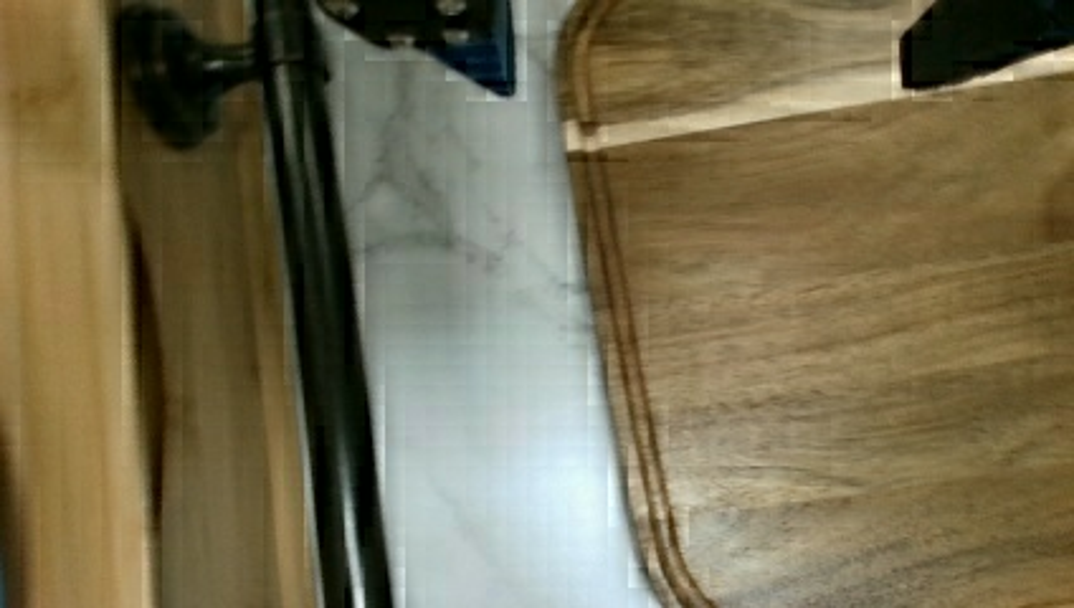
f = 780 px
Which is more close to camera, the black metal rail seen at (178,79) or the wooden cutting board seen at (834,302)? black metal rail
